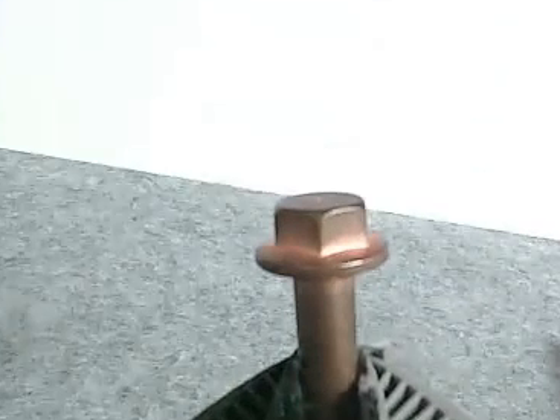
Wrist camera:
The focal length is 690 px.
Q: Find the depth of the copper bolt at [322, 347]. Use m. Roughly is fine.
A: 0.11 metres
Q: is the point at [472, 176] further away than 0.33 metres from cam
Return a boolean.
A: true
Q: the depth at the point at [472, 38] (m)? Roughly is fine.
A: 0.44 metres
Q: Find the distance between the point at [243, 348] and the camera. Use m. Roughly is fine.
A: 0.33 metres
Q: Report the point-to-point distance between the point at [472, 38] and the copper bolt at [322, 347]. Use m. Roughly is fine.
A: 0.37 metres
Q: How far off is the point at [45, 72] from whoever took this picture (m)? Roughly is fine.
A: 0.43 metres
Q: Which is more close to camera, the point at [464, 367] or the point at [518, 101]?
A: the point at [464, 367]
